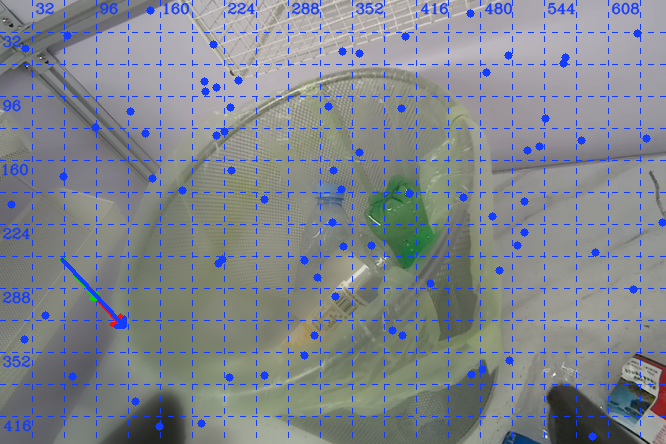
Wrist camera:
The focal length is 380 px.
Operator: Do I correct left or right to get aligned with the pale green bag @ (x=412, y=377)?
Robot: Right.
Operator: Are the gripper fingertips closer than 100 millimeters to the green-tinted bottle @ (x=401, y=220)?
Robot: Nope.
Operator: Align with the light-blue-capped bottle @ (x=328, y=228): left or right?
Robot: Left.
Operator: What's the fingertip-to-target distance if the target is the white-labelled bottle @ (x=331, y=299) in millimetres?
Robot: Roughly 225 millimeters.
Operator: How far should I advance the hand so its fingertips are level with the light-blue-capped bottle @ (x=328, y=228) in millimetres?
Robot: Roughly 304 millimeters.
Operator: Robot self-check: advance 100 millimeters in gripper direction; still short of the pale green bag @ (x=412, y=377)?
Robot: Nope.
